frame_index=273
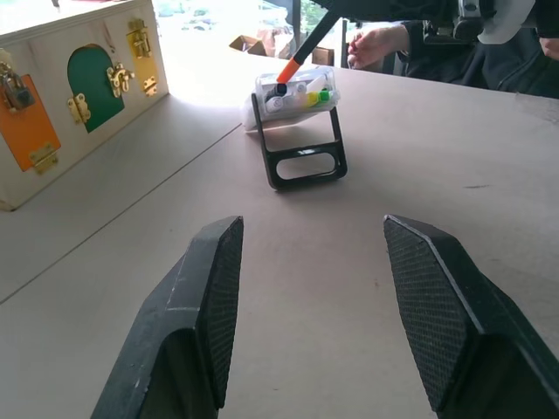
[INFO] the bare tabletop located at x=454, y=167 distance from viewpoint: 13.0 inches
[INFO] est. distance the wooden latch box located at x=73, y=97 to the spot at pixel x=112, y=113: 2.1 inches
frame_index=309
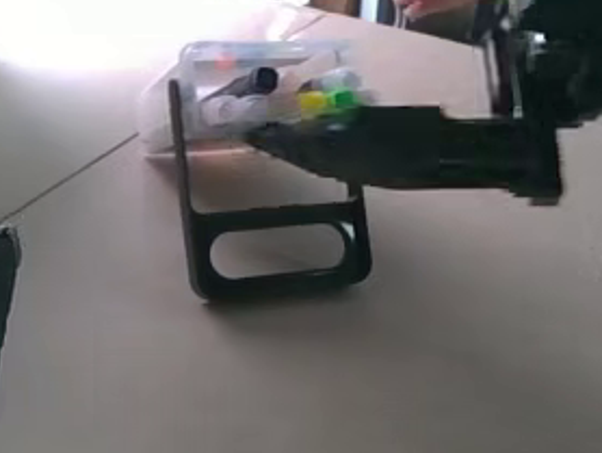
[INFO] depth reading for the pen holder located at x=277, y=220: 12.4 inches
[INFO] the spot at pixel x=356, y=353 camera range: 12.4 inches
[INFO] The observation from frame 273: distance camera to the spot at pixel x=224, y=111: 16.9 inches
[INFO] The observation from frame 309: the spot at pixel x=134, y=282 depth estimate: 13.2 inches
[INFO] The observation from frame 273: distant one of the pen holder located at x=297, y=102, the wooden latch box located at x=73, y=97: The wooden latch box
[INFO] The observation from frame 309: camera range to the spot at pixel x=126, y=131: 16.9 inches
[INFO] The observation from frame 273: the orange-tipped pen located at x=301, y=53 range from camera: 10.7 inches
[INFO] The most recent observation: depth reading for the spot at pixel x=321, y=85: 11.5 inches
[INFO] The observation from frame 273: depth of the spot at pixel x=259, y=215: 11.2 inches
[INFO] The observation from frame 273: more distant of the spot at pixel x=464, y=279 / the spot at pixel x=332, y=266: The spot at pixel x=332, y=266
